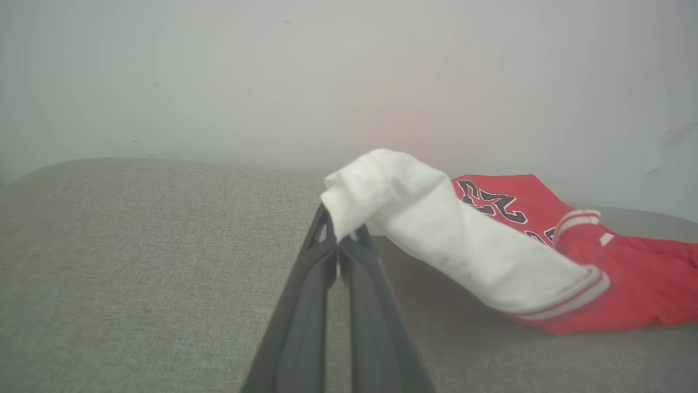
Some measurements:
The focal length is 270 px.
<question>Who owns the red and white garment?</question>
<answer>Can't tell from the photo.</answer>
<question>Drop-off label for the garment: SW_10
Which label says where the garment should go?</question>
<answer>SW_10</answer>
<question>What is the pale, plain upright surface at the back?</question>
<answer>Wall</answer>
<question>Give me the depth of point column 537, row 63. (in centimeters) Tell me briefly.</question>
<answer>Point column 537, row 63 sits about 43.3 centimeters away.</answer>
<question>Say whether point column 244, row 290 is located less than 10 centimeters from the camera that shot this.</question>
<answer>no</answer>
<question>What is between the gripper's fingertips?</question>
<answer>The garment's white sleeve.</answer>
